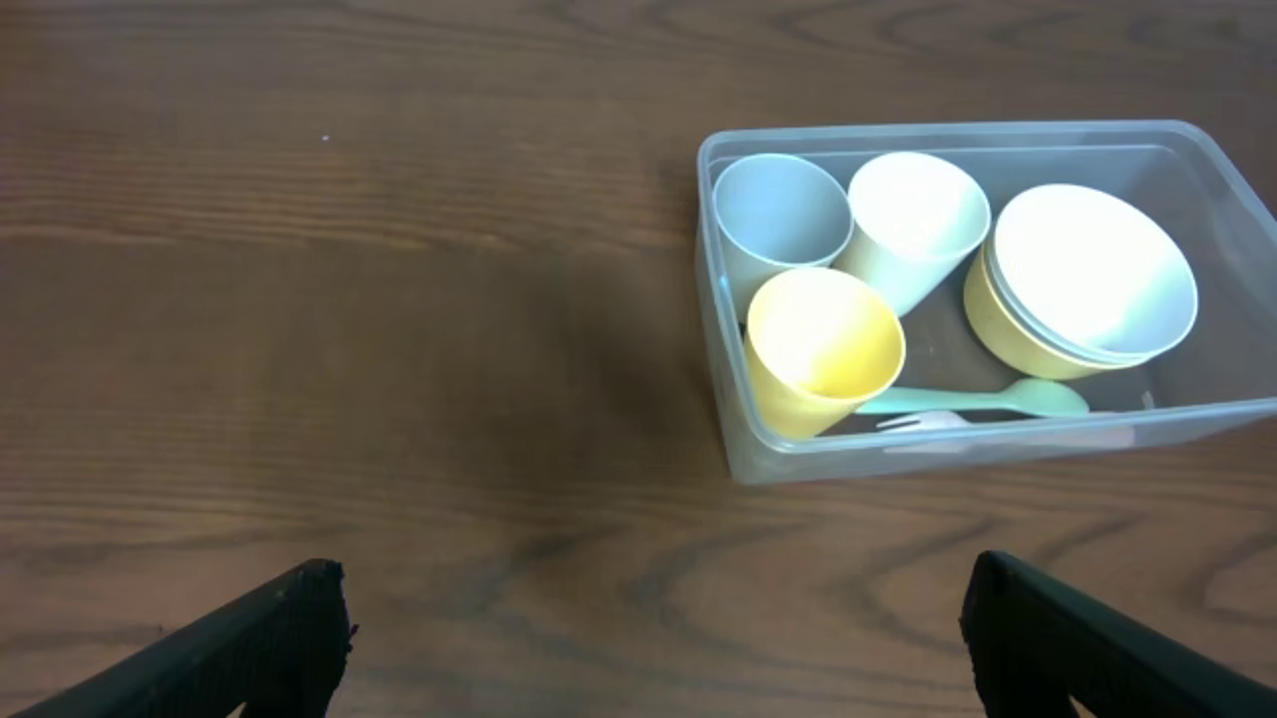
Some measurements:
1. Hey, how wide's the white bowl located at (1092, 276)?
About 11.9 cm.
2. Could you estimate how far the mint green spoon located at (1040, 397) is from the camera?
About 39.4 cm.
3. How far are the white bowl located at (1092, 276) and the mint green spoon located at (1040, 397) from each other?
About 8.8 cm.
